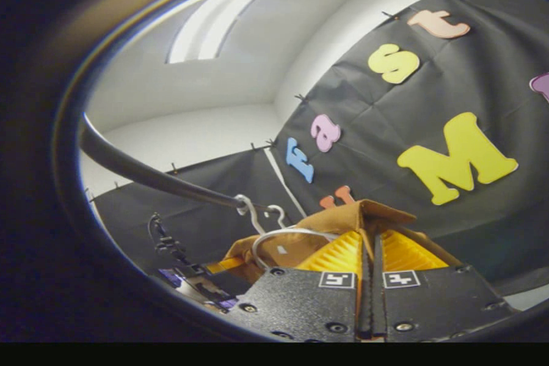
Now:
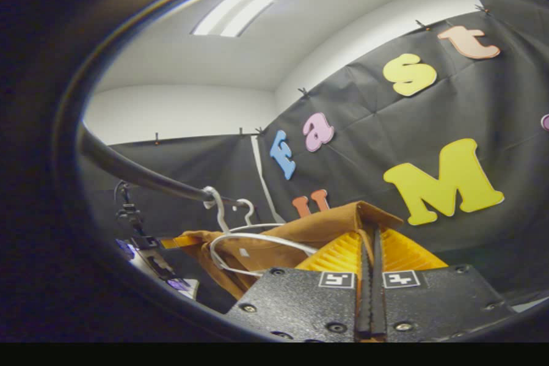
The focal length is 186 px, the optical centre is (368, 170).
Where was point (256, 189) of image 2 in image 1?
[282, 197]
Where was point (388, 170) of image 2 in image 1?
[400, 155]
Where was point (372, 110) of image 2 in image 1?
[370, 103]
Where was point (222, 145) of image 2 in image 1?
[239, 162]
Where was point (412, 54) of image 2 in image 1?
[390, 44]
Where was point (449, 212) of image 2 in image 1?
[469, 186]
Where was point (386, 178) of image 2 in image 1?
[400, 163]
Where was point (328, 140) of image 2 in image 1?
[337, 138]
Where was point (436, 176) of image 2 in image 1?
[446, 154]
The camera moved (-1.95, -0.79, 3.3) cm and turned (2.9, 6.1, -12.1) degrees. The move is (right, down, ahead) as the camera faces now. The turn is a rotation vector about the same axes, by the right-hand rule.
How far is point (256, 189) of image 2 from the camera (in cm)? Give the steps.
Match in image 1: (282, 197)
Lens distortion: too large to triangulate
Depth by eye ≈ 110.5 cm
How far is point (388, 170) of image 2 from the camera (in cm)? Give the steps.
Match in image 1: (400, 155)
Lens distortion: small
Without the rotation = (400, 155) rotated by (-2.9, -6.1, 12.1) degrees = (381, 169)
Parallax in x = 381 - 388 = -7 px, too small to triangulate
Depth by eye ≈ 69.8 cm
